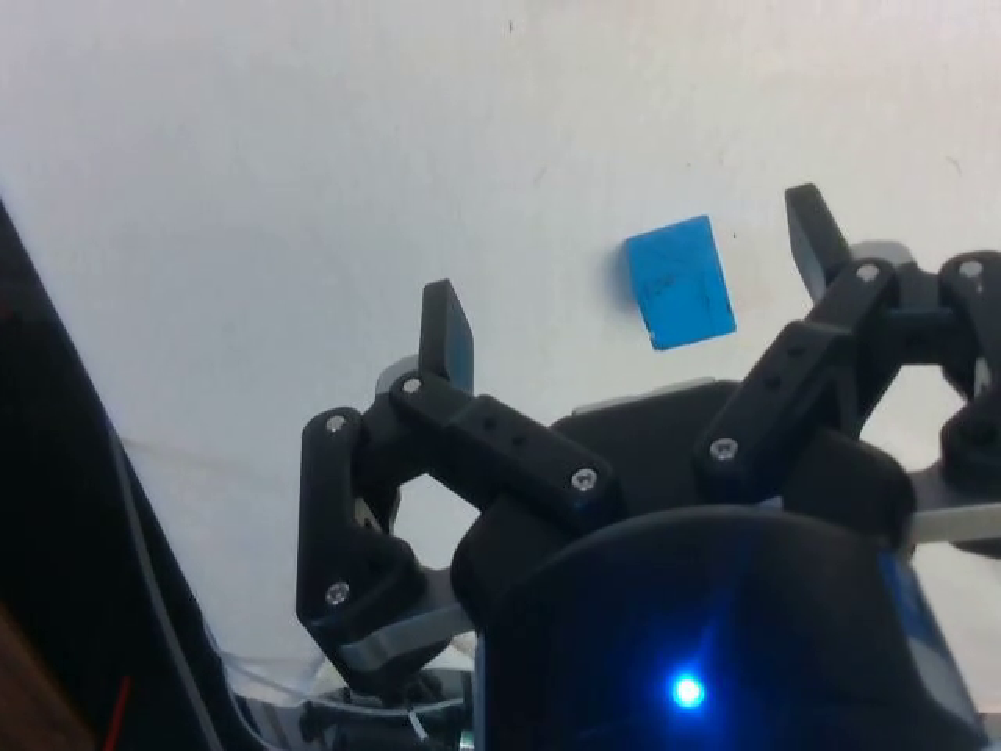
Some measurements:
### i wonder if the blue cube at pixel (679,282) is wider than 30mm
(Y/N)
Y

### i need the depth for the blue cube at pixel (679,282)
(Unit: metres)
0.526m

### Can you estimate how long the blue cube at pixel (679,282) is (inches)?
2.7in

